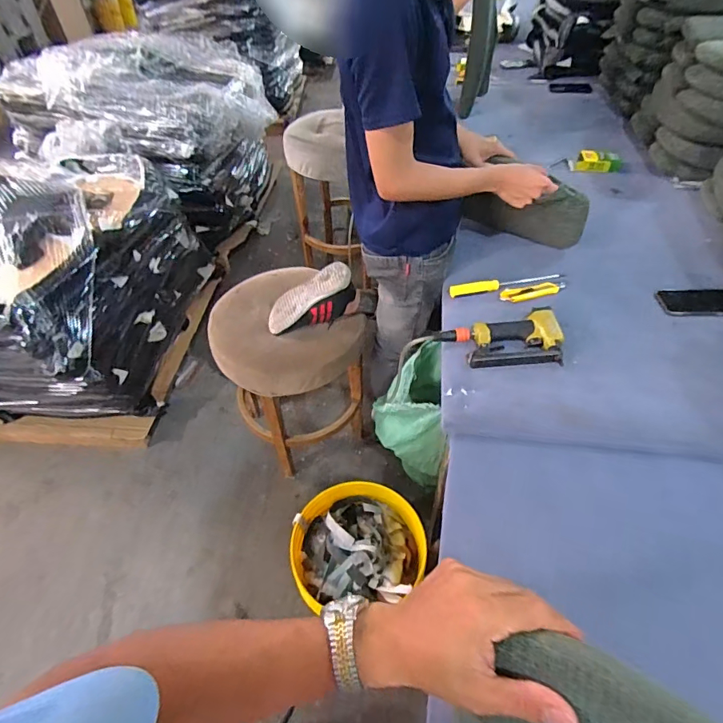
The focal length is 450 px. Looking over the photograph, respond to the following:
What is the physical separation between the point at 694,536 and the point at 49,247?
5.861ft

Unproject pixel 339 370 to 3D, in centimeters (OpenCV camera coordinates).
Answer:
(-6.4, 2.7, 130.7)

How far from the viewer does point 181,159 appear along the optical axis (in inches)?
82.72

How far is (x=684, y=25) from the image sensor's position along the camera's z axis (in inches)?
54.51

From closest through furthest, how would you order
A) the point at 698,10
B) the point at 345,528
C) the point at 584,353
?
1. the point at 584,353
2. the point at 345,528
3. the point at 698,10

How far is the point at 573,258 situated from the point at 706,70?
24.77 inches

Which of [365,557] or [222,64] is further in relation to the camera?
[222,64]

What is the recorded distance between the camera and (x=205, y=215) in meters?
2.173

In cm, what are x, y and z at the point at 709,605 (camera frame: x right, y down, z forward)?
(50.9, 35.7, 65.9)

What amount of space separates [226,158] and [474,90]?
3.935ft

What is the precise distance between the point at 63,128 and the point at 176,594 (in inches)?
73.98

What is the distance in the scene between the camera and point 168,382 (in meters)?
1.835

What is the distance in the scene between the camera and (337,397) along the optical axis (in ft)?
6.170

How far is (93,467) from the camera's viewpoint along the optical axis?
1745 mm

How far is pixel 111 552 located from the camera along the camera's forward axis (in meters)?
1.541

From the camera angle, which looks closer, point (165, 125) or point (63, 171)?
point (63, 171)

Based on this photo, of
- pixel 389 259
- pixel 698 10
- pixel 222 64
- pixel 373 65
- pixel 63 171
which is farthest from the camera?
pixel 222 64

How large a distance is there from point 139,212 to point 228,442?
91.9 cm

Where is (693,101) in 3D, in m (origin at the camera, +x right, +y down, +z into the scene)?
(0.915, -0.715, 1.241)

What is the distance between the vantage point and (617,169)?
4.607 feet

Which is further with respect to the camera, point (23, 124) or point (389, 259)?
point (23, 124)

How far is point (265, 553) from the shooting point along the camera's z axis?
1517 millimetres

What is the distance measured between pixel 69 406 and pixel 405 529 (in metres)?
1.307
